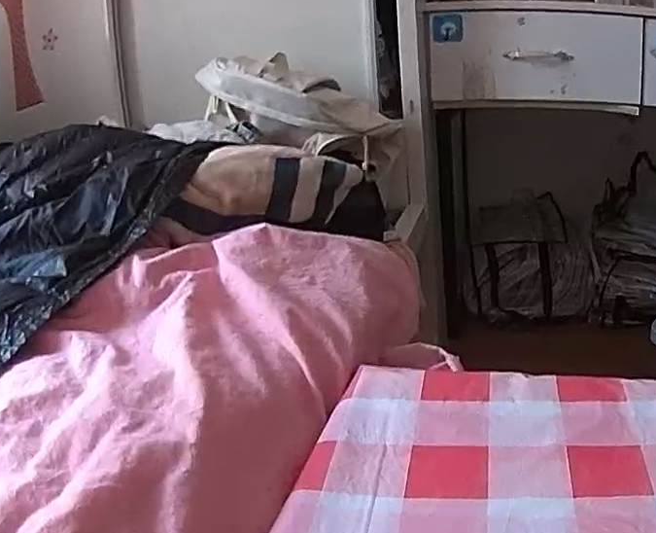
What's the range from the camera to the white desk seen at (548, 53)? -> about 1.054 m
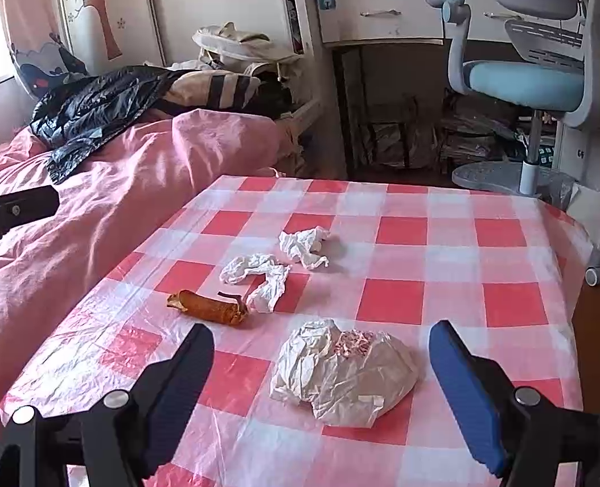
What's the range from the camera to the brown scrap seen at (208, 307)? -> about 0.317 m
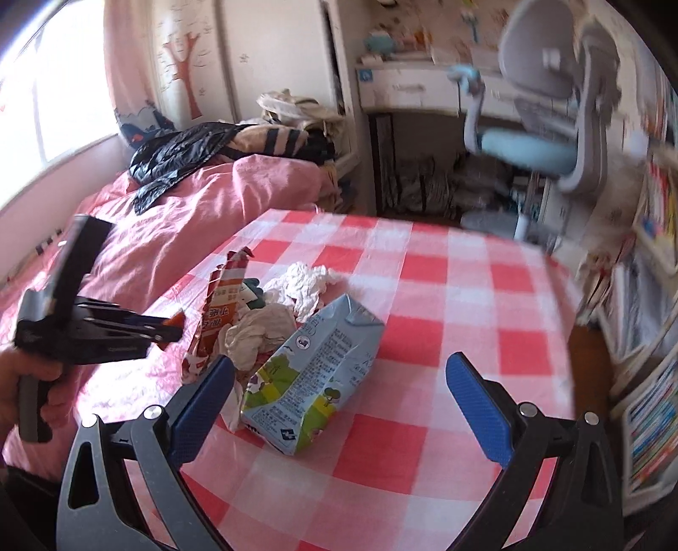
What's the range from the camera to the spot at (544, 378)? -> about 0.166 m
